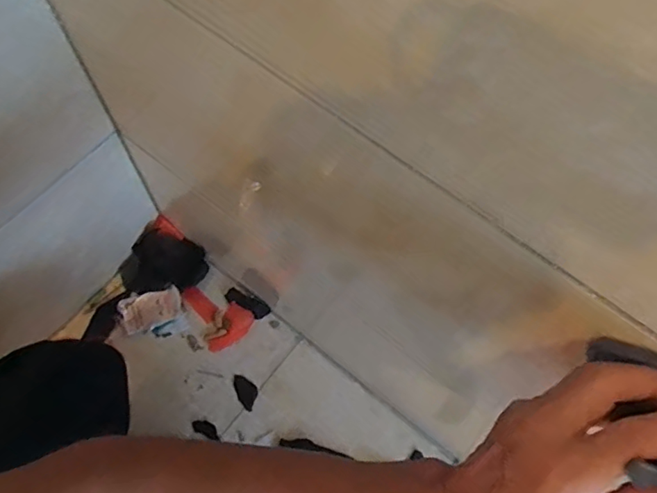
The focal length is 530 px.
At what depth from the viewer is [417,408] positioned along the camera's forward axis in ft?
2.533

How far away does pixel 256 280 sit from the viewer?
0.851 meters

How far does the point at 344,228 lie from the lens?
869 millimetres

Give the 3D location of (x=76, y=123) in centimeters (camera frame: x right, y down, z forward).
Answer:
(-26.8, -13.1, 56.2)

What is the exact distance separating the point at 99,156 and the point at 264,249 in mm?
304

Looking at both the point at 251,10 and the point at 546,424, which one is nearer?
the point at 546,424

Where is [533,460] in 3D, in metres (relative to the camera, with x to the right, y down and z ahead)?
(0.101, 0.105, 0.260)

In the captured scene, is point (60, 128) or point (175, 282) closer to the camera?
point (60, 128)

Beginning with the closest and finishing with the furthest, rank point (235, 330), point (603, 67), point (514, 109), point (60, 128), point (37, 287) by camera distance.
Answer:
1. point (603, 67)
2. point (514, 109)
3. point (60, 128)
4. point (37, 287)
5. point (235, 330)

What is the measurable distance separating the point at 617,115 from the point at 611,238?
2.77 inches

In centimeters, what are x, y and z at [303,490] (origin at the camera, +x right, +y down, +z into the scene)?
(-1.4, 14.0, 30.4)

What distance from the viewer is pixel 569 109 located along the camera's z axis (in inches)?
7.75

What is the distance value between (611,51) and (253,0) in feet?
1.585

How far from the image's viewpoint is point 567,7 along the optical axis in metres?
0.169

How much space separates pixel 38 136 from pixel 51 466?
349mm

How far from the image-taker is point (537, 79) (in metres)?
0.197

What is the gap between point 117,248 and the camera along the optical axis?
779 mm

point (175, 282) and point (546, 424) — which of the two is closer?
point (546, 424)

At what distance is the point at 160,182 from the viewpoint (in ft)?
2.505

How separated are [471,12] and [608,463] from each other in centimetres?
20.6

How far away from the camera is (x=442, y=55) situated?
0.218m

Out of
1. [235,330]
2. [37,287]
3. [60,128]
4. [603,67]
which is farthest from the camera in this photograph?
[235,330]

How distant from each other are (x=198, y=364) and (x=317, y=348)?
18.2 cm
